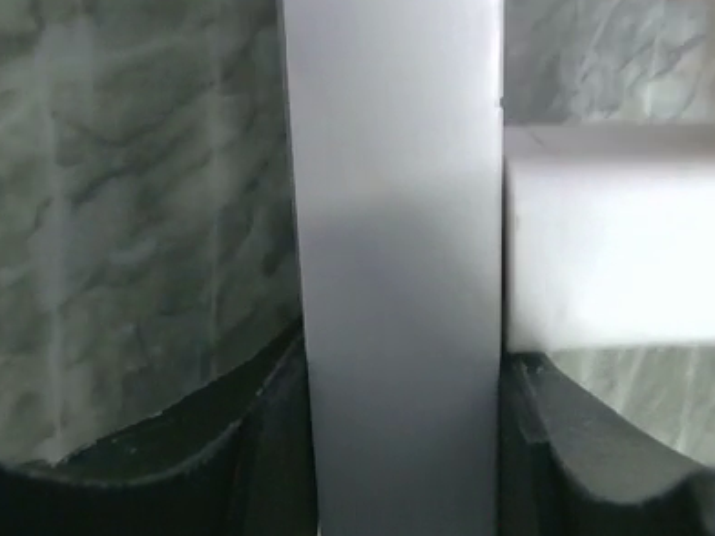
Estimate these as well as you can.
Query: distance camera the surface at column 232, row 416
Use a full sentence.
Result: The surface at column 232, row 416 is at a depth of 9.1 centimetres.
Query: Give the 3D distance separating the surface at column 374, row 494 and the surface at column 232, row 416. Use a full sentence.
Result: The 3D distance between the surface at column 374, row 494 and the surface at column 232, row 416 comes to 3.9 centimetres.
Query: Depth order question: does the surface at column 177, row 535 come after the surface at column 44, row 108 going away from the camera? Reply YES or NO.
Result: NO.
